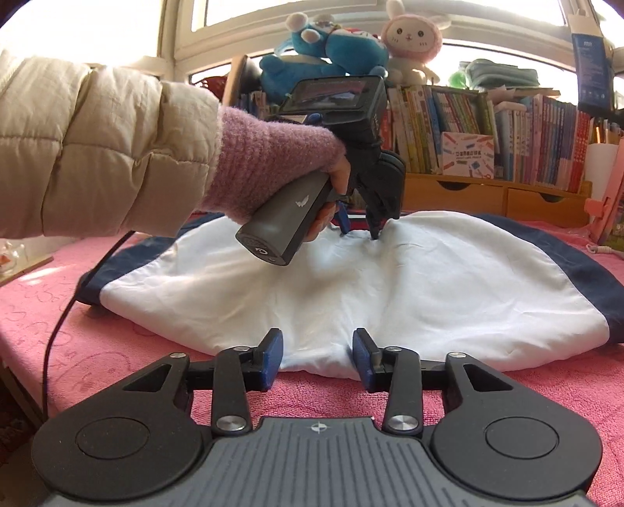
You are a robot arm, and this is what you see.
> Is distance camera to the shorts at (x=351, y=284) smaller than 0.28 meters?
Yes
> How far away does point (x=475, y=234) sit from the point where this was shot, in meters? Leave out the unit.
0.246
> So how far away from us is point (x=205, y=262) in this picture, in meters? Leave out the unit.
0.245
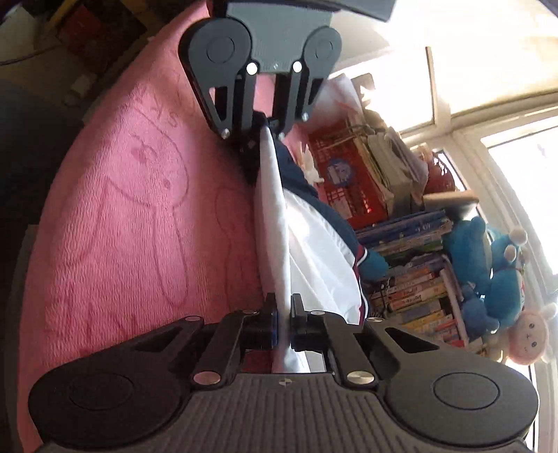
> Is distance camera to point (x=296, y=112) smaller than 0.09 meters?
No
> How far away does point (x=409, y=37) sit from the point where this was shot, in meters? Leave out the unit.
0.511
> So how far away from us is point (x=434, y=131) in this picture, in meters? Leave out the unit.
0.846
